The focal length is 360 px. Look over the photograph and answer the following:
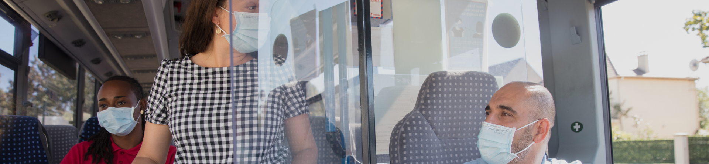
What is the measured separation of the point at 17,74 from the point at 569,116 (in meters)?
4.98

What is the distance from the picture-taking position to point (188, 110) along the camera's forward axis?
3.39 ft

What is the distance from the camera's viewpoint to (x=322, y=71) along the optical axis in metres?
1.01

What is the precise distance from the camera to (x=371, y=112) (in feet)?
3.51

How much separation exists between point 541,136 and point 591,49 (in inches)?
39.3

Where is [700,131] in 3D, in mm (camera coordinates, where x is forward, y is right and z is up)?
(4742, 4551, -646)

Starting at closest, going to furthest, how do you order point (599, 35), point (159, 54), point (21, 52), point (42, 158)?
point (599, 35)
point (42, 158)
point (21, 52)
point (159, 54)

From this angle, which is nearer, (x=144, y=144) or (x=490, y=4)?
(x=144, y=144)

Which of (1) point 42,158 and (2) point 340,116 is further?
(1) point 42,158

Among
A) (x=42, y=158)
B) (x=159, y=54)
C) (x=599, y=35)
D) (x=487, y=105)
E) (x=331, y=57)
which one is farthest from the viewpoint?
(x=159, y=54)

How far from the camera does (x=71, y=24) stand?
13.0ft

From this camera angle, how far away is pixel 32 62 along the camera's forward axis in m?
4.02

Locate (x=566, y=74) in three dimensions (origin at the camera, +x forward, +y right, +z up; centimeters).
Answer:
(225, 132, 5)

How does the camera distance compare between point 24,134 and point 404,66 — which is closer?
point 404,66

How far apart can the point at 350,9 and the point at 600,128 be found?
1819mm

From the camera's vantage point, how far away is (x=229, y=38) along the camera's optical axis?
1.02 meters

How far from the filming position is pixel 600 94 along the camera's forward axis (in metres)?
2.11

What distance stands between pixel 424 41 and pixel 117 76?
86.5 inches

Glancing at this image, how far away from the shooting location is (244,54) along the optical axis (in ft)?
2.93

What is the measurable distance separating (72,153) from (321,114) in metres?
2.05

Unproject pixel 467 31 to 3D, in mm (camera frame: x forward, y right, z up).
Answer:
(1686, 529, 237)

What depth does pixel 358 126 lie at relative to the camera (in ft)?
3.51

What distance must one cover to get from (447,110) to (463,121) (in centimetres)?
10
